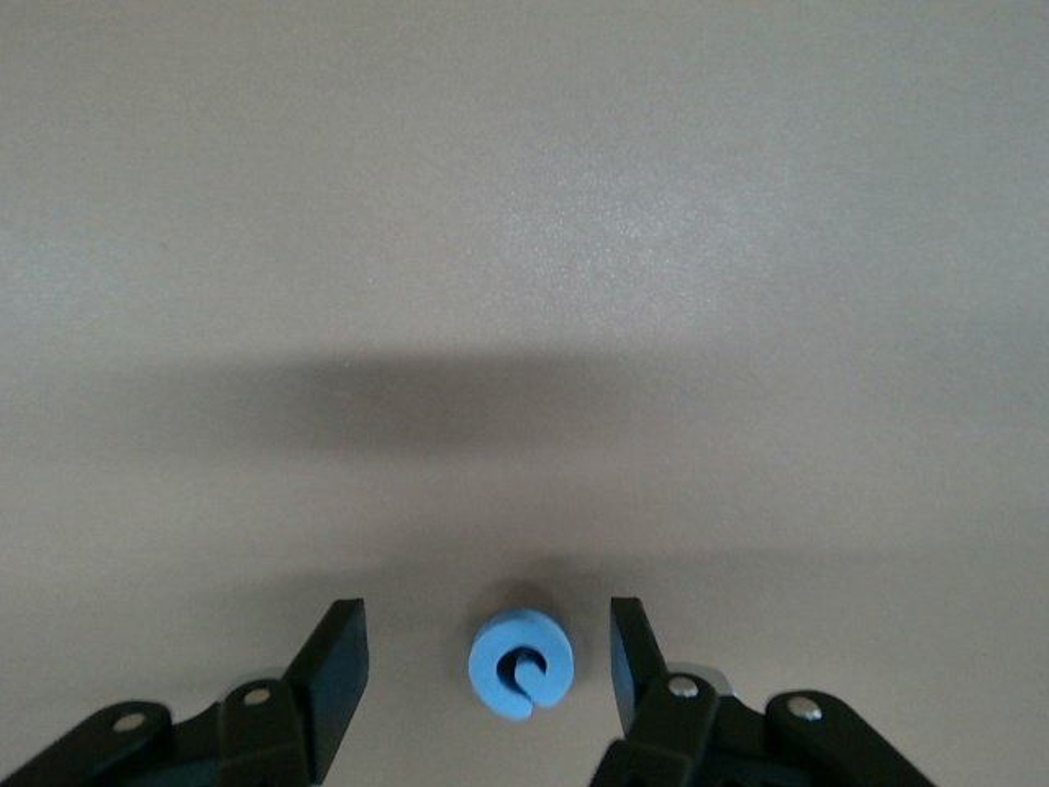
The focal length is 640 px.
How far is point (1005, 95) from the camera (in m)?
0.17
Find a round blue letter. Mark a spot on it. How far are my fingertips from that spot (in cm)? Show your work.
Where the fingertips would meet: pixel (486, 627), depth ~ 16.4 cm
Round blue letter: pixel (520, 668), depth ~ 19.1 cm
Ahead = object depth - fingertip depth = 19.1 - 16.4 = 2.7 cm
Right of the fingertips ~ 0.8 cm
Down from the fingertips ~ 2.3 cm
Total distance = sqrt(ahead**2 + right**2 + down**2) = sqrt(2.7**2 + 0.8**2 + 2.3**2) = 3.6 cm
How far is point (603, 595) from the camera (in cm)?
19.4
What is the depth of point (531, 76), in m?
0.17
